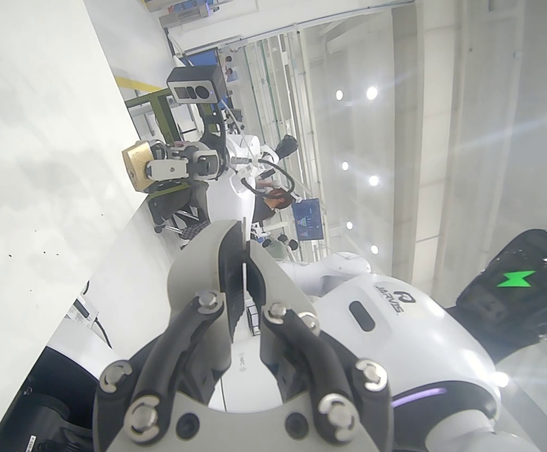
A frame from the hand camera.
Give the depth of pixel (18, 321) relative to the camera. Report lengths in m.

0.228 m.

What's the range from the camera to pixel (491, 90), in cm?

Looks like 311.9 cm.

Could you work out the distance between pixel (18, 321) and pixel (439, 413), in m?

Estimated: 0.534 m.

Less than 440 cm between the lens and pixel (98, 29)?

Yep

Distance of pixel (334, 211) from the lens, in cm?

About 593.3 cm from the camera.

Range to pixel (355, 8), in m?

Somewhere near 3.766 m.

